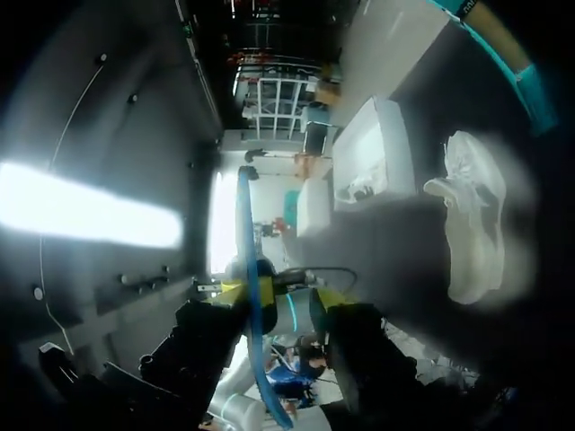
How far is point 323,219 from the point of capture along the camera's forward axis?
111.4cm

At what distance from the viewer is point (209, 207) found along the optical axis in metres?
4.504

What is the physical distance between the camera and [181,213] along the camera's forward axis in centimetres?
391.8

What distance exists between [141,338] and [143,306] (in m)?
0.597

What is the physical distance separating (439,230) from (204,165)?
16.815ft

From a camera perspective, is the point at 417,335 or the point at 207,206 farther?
the point at 207,206

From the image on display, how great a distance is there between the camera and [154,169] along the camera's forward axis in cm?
277.0

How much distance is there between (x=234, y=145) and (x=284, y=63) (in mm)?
2724

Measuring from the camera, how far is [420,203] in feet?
1.231

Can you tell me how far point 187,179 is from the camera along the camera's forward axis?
4100 millimetres

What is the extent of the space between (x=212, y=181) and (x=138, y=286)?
10.293ft

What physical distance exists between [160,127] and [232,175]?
7.568 ft

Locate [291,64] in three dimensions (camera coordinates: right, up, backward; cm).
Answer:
(16.9, 260.9, -247.5)

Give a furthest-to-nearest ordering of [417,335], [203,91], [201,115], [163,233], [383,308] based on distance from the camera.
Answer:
[201,115], [203,91], [163,233], [383,308], [417,335]

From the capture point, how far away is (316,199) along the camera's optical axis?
1.138m

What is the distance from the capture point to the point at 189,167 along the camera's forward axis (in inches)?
160.99

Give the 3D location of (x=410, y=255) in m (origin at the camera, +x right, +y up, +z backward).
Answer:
(0.336, -0.102, -0.407)

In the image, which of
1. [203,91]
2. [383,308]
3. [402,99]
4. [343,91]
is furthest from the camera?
[203,91]

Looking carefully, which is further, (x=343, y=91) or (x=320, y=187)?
(x=343, y=91)

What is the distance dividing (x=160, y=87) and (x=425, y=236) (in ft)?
12.442

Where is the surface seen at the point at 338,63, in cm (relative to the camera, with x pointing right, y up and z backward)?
(103.3, 279.9, -250.9)

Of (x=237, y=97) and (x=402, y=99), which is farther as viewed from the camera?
(x=237, y=97)

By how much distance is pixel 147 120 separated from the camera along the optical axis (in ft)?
7.278
